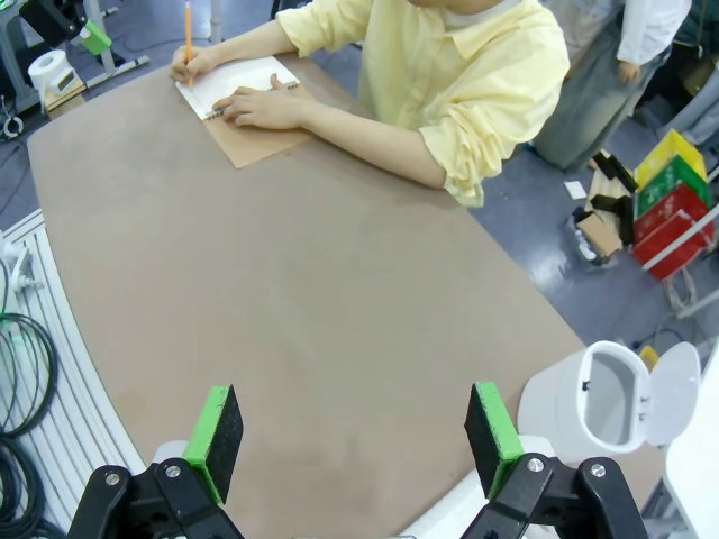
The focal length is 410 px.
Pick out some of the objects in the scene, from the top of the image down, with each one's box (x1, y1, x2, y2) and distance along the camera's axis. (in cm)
- white tape roll: [28, 51, 72, 106]; 122.4 cm
- spiral notebook: [175, 57, 311, 168]; 63.2 cm
- yellow plastic crate: [635, 129, 707, 190]; 195.7 cm
- green plastic crate: [635, 155, 711, 219]; 177.0 cm
- red plastic crate: [632, 184, 715, 280]; 158.9 cm
- cardboard box: [577, 213, 622, 257]; 176.8 cm
- white trash bin: [517, 341, 700, 463]; 48.8 cm

